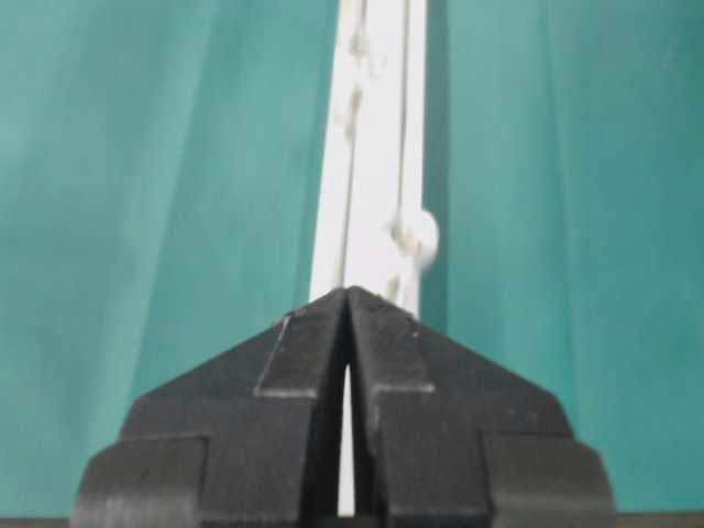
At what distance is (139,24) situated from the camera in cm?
49.6

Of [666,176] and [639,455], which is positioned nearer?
[639,455]

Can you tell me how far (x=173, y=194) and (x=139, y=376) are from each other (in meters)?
0.12

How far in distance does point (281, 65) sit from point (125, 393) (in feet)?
0.81

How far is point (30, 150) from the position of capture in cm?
44.2

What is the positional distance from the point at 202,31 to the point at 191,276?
191 millimetres

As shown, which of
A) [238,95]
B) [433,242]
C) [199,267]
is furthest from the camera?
[238,95]

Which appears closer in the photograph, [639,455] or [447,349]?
[447,349]

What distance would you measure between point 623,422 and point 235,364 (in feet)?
1.18

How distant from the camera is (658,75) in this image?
1.541ft

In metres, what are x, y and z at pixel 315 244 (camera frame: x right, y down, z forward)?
(-0.019, -0.018, 0.432)

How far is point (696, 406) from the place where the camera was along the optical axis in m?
0.41

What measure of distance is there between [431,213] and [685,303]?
0.533 feet

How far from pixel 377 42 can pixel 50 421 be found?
296mm

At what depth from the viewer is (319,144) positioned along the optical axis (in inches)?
18.34

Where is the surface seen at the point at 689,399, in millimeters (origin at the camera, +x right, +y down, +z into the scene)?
(197, 72, 411)

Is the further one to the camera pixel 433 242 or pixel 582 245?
pixel 582 245

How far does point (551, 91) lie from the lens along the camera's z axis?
48.4cm

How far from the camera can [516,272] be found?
438mm

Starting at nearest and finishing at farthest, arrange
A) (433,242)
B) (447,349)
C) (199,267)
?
(447,349) < (433,242) < (199,267)

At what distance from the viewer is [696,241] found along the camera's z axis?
1.439ft

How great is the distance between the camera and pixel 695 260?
0.44 m

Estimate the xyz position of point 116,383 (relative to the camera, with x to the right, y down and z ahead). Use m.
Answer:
(-0.124, 0.058, 0.383)
